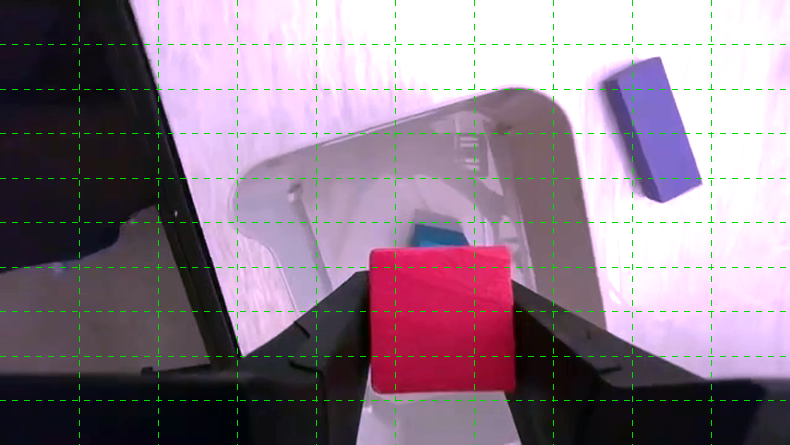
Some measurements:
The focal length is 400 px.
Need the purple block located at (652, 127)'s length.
Probably 0.077 m.
